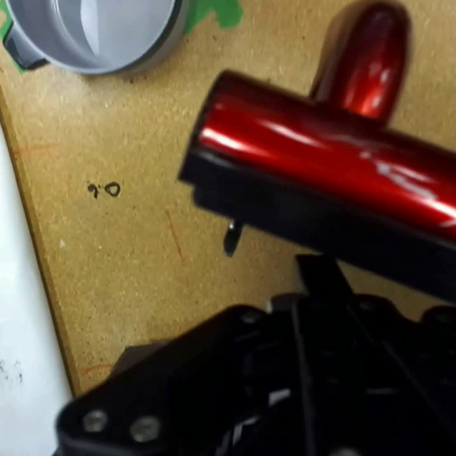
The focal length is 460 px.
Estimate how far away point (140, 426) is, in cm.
8.6
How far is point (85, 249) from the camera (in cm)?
42.5
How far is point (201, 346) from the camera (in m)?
0.108
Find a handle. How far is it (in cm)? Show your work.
Location: (29, 59)
Edges: (6, 33), (36, 67)
Span in pixels = sqrt((36 - 6)^2 + (67 - 33)^2) = 45 px
Physical span ≈ 3.2 cm
Depth = focal length * physical span / span in pixels = 460 * 3.2 / 45 = 32.7 cm
